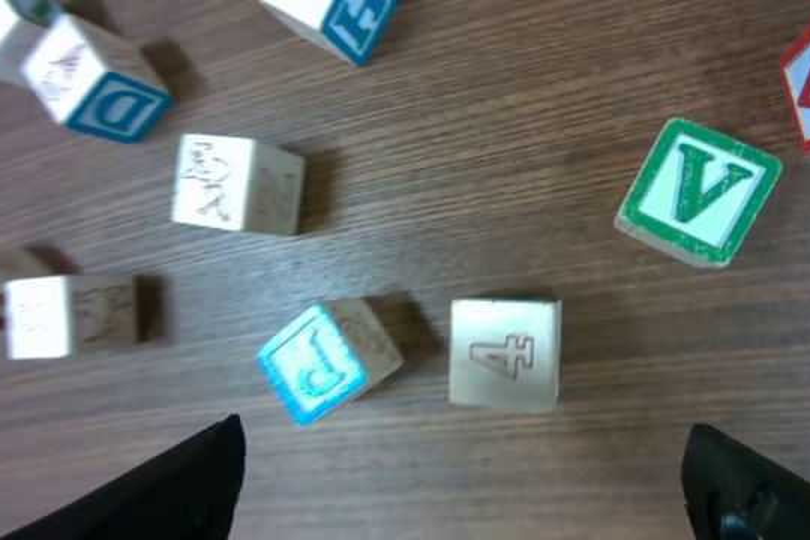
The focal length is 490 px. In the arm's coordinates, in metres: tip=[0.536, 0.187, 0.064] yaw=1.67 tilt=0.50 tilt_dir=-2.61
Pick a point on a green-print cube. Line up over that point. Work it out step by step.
Green-print cube: pixel (702, 186)
Going straight down, the gripper lands at: (497, 397)
Offset right in the picture ≈ 0.053 m
Offset up in the picture ≈ 0.057 m
Picture right, in the arm's axes = (cos(yaw), sin(yaw)) = (cos(1.67), sin(1.67)) = (-0.099, 0.995)
Picture up, in the arm's axes = (-sin(yaw), cos(yaw)) = (-0.995, -0.099)
Move = offset right · picture right + offset up · picture up = 0.053 · (-0.099, 0.995) + 0.057 · (-0.995, -0.099) = (-0.062, 0.047) m
New position = tip + move = (0.536, 0.187) + (-0.062, 0.047) = (0.474, 0.234) m
Distance to move = √((-0.062)² + 0.047²) = 0.078 m
Lined up before moving (within 0.02 m)? 0.078 ≥ 0.02, so no
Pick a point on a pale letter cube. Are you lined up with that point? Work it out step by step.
Pale letter cube: pixel (239, 177)
Going straight down, the gripper lands at: (497, 397)
Offset right in the picture ≈ -0.086 m
Offset up in the picture ≈ 0.067 m
Picture right, in the arm's axes = (cos(yaw), sin(yaw)) = (cos(1.67), sin(1.67)) = (-0.099, 0.995)
Picture up, in the arm's axes = (-sin(yaw), cos(yaw)) = (-0.995, -0.099)
Move = offset right · picture right + offset up · picture up = -0.086 · (-0.099, 0.995) + 0.067 · (-0.995, -0.099) = (-0.058, -0.092) m
New position = tip + move = (0.536, 0.187) + (-0.058, -0.092) = (0.478, 0.095) m
Distance to move = √((-0.058)² + (-0.092)²) = 0.109 m
Lined up (within 0.02 m)? 0.109 ≥ 0.02, so no
